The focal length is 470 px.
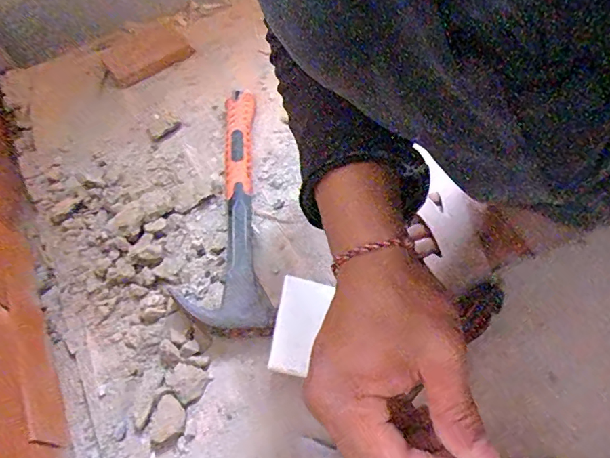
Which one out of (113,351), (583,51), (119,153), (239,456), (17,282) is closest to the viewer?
(583,51)

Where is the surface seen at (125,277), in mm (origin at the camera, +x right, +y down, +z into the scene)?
(-175, 47, 453)

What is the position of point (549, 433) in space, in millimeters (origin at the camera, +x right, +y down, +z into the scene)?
(200, 168, 382)

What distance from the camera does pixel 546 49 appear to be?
300 millimetres

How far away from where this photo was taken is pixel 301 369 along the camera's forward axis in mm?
390

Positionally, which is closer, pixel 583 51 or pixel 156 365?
pixel 583 51

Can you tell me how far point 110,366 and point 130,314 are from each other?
0.159ft

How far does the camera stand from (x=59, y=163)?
548 millimetres

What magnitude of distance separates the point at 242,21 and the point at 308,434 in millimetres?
620

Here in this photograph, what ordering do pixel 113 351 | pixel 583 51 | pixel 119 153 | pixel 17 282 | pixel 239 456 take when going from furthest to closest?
pixel 119 153
pixel 17 282
pixel 113 351
pixel 239 456
pixel 583 51

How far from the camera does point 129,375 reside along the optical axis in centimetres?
41.4

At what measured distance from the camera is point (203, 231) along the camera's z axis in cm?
49.5

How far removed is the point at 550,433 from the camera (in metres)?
0.382

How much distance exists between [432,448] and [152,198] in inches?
15.24

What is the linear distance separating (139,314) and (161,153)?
0.673 ft

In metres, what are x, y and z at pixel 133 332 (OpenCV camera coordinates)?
(-0.158, 0.096, 0.431)

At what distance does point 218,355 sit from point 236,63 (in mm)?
512

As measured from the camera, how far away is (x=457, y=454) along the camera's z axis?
0.209 metres

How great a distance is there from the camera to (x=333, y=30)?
247 mm

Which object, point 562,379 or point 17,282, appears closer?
point 562,379

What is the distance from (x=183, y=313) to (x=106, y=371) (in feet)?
0.272

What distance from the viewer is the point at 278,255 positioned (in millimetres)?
475
